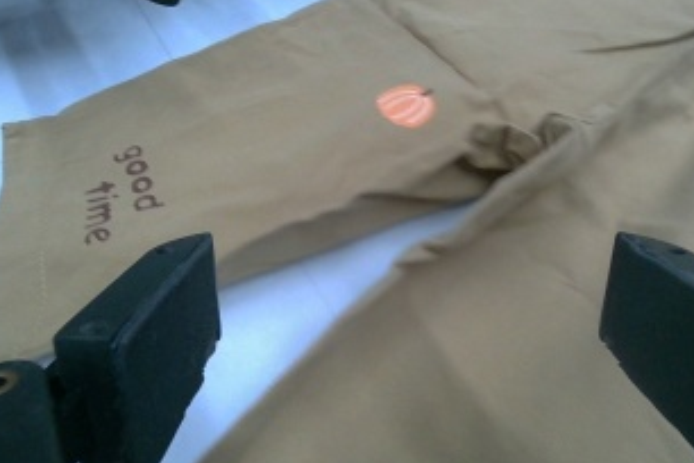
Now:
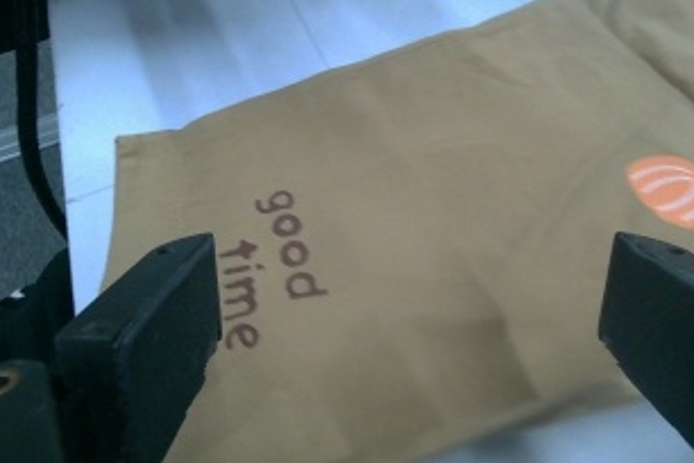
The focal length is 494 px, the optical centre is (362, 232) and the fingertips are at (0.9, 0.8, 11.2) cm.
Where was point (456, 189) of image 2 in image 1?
[261, 127]
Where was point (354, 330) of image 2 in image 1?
[183, 223]
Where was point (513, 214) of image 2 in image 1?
[299, 137]
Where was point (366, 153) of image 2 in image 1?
[197, 113]
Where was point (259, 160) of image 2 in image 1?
[116, 128]
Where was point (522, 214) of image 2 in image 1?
[304, 136]
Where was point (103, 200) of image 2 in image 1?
out of view
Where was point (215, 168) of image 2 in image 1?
[81, 138]
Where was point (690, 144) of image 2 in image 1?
[422, 76]
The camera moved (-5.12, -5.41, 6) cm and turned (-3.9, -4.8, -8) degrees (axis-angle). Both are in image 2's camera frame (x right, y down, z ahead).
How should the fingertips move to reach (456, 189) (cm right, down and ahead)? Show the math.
In image 1: (261, 127)
Lens distortion: small
With the camera's turn undone = (261, 127) rotated by (3.9, 4.8, 8) degrees = (320, 83)
Shift in x = 320 - 456 = -136 px
Pixels from centre = 320 - 362 = -42 px
Depth = (focal length * move right - pixels from centre * move ahead) / shift = (494 * (-5.12) - (-42) * 6) / (-136) = (-2529.28 - (-252)) / (-136) = -2277.28 / (-136) = 16.7 cm
Right of the camera = (x - centre x) * depth / focal length = (456 - 362) * 16.7 / 494 = 3.2 cm
Down from the camera = (y - centre y) * depth / focal length = (189 - 232) * 16.7 / 494 = -1.5 cm
From the fingertips = (right, down, depth) - fingertips = (3.2, -1.5, 16.7) - (0.9, 0.8, 11.2) = (2.3, -2.3, 5.5) cm
Between the fingers? no
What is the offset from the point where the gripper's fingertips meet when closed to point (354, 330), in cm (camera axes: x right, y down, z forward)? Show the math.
In image 1: (183, 223)
Lens distortion: small
With the camera's turn undone = (183, 223) rotated by (3.9, 4.8, 8) degrees = (233, 169)
Shift in y = 169 - 330 = -161 px
Pixels from centre = 169 - 232 = -63 px
Depth = (focal length * move down - pixels from centre * move ahead) / shift = (494 * (-5.41) - (-63) * 6) / (-161) = (-2672.54 - (-378)) / (-161) = -2294.54 / (-161) = 14.3 cm
Right of the camera = (x - centre x) * depth / focal length = (354 - 362) * 14.3 / 494 = -0.2 cm
Down from the camera = (y - centre y) * depth / focal length = (330 - 232) * 14.3 / 494 = 2.8 cm
From the fingertips = (right, down, depth) - fingertips = (-0.2, 2.8, 14.3) - (0.9, 0.8, 11.2) = (-1.1, 2.0, 3.1) cm
Between the fingers? no
